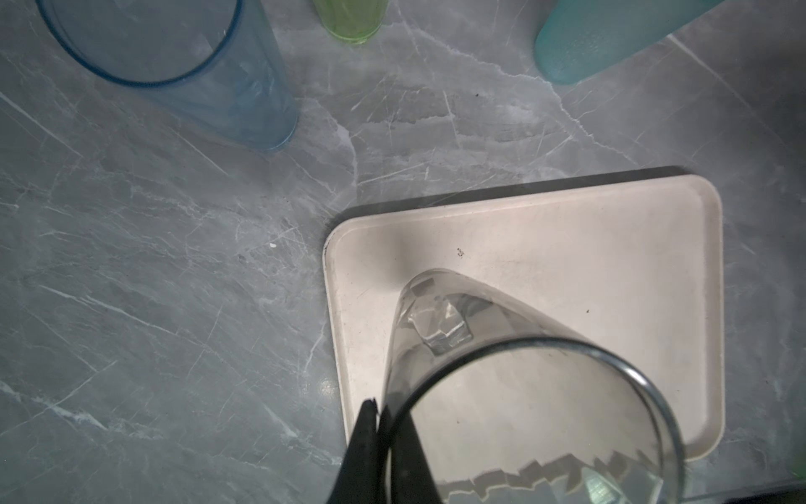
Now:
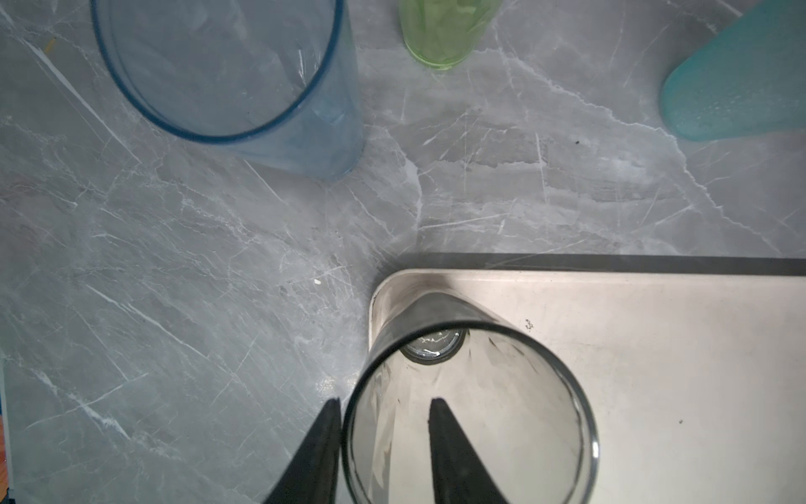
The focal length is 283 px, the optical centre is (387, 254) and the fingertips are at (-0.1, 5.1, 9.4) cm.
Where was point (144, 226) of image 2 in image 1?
[94, 218]
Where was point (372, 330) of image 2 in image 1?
[328, 280]
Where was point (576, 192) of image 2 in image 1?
[482, 136]
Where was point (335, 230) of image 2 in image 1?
[283, 196]
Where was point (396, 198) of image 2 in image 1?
[333, 160]
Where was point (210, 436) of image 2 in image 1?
[190, 408]
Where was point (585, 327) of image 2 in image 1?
[505, 247]
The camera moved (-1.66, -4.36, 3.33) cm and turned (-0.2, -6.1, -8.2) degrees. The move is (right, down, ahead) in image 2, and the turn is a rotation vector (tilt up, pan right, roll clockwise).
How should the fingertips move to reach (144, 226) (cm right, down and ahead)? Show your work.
Match in image 1: (94, 218)
Lens distortion: small
With the camera's turn undone = (94, 218) rotated by (0.2, 6.1, 8.2) degrees = (157, 185)
Disparity in y = 185 − 226 = -41 px
Pixels from centre = 185 − 254 = -69 px
Depth = (focal length × move down − pixels from centre × move ahead) ÷ disparity = (283 × (-4.36) − (-69) × 3.33) ÷ (-41) = (-1233.88 − (-229.77)) ÷ (-41) = -1004.11 ÷ (-41) = 24.5 cm
Right of the camera = (x − centre x) × depth ÷ focal length = (144 − 387) × 24.5 ÷ 283 = -21.0 cm
Down from the camera = (y − centre y) × depth ÷ focal length = (226 − 254) × 24.5 ÷ 283 = -2.4 cm
Offset = (right, down, depth) − fingertips = (-21.0, -2.4, 24.5) − (-0.1, 5.1, 9.4) = (-20.9, -7.5, 15.1) cm
Between the fingers? no
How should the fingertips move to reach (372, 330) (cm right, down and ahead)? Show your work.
Match in image 1: (328, 280)
Lens distortion: small
With the camera's turn undone = (328, 280) rotated by (0.2, 6.1, 8.2) degrees = (356, 272)
Disparity in y = 272 − 330 = -58 px
Pixels from centre = 272 − 254 = 18 px
Depth = (focal length × move down − pixels from centre × move ahead) ÷ disparity = (283 × (-4.36) − 18 × 3.33) ÷ (-58) = (-1233.88 − 59.94) ÷ (-58) = -1293.82 ÷ (-58) = 22.3 cm
Right of the camera ≈ -1.2 cm
Down from the camera ≈ 5.5 cm
Offset = (right, down, depth) − fingertips = (-1.2, 5.5, 22.3) − (-0.1, 5.1, 9.4) = (-1.1, 0.4, 12.9) cm
Between the fingers? no
